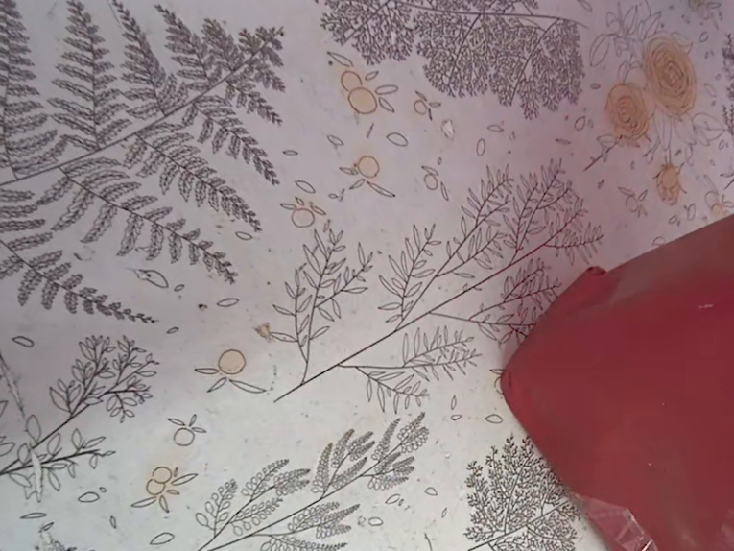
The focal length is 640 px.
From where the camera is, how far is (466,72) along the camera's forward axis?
0.966 ft

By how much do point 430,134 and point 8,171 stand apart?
143 mm

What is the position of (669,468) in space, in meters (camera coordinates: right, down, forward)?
(0.103, 0.061, 0.199)

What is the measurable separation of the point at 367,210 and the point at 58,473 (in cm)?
13.2

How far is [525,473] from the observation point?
26.1 centimetres

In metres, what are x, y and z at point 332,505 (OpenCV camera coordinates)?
(-0.012, 0.078, 0.232)

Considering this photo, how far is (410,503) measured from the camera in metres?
0.24

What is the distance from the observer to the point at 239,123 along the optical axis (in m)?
0.26

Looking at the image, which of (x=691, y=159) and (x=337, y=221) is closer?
(x=337, y=221)

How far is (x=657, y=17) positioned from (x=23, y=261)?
311 millimetres

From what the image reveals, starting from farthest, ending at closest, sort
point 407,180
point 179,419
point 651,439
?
point 407,180
point 179,419
point 651,439

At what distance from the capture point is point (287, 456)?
23.1 cm

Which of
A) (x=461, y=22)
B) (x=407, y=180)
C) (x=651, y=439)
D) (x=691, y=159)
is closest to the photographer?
(x=651, y=439)

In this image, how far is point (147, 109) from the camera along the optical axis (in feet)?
0.80

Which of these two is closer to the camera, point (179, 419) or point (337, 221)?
point (179, 419)

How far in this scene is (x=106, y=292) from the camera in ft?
0.74

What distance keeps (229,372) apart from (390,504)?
0.239 ft

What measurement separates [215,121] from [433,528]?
0.16 metres

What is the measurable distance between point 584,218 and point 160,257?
7.15 inches

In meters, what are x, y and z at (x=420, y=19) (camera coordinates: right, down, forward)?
(0.025, -0.096, 0.292)

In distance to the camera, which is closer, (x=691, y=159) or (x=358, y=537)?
(x=358, y=537)

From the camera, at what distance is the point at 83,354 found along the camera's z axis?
8.65 inches

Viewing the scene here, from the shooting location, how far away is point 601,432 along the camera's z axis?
0.731 ft
